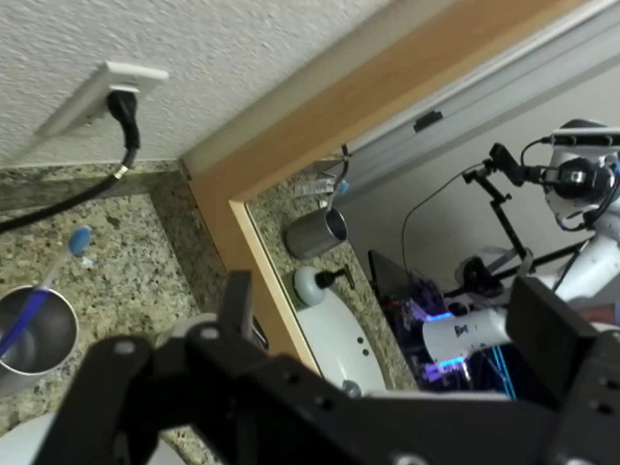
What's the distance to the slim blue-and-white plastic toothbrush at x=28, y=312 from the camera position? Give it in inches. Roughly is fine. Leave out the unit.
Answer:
16
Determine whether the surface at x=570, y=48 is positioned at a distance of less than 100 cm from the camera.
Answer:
no
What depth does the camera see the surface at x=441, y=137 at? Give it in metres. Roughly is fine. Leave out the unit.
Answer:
2.05
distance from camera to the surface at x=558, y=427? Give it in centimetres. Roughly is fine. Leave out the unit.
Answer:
8
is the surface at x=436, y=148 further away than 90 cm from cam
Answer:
yes
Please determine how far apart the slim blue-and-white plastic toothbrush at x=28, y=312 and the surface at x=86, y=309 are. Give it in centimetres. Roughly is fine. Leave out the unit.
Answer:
16
